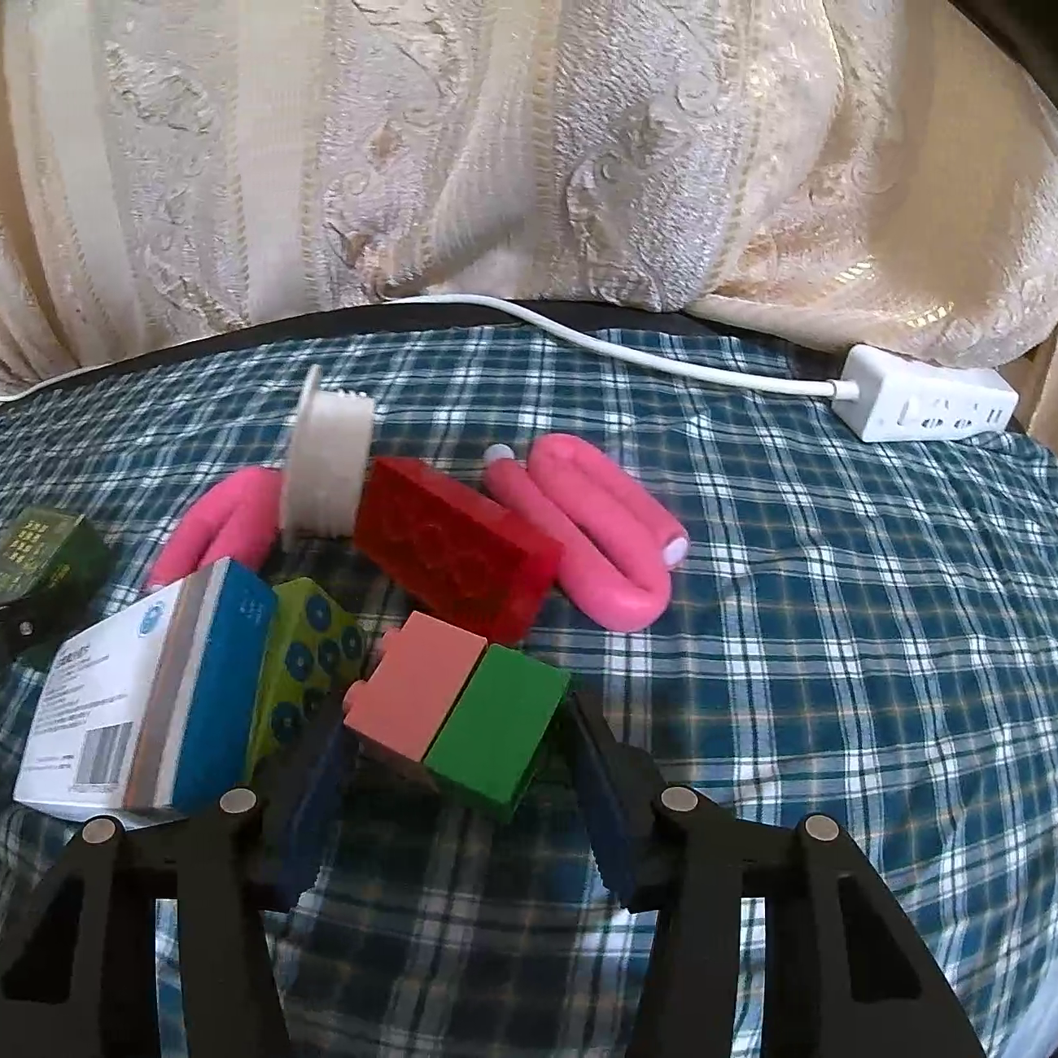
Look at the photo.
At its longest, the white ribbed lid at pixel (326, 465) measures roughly 4.7 cm.
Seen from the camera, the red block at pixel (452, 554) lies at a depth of 13.9 cm.
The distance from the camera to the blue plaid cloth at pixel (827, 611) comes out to 13.9 cm.
